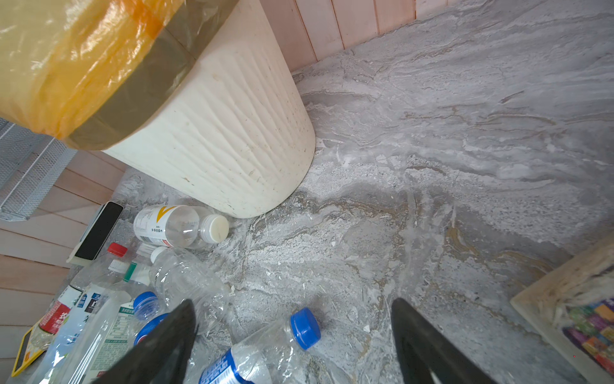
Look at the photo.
How wide does the blue cap seen at (305, 328) measure?

2.4 cm.

Which is more close to camera, the blue cap seen at (305, 328) or the white-capped bottle seen at (165, 226)?
Options: the white-capped bottle | the blue cap

the blue cap

From the blue cap seen at (305, 328), how far is the white-capped bottle seen at (165, 226)?
Options: 48.8 cm | 25.6 cm

25.6 cm

